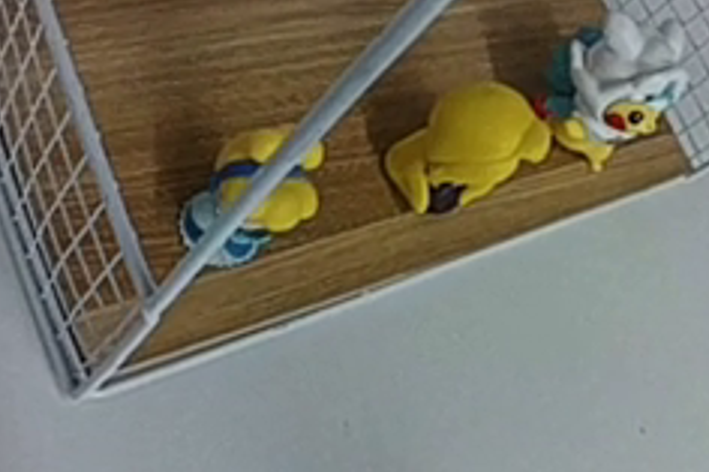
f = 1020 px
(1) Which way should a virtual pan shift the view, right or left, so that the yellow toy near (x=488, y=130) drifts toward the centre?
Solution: Right
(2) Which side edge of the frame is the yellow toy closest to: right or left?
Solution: Right
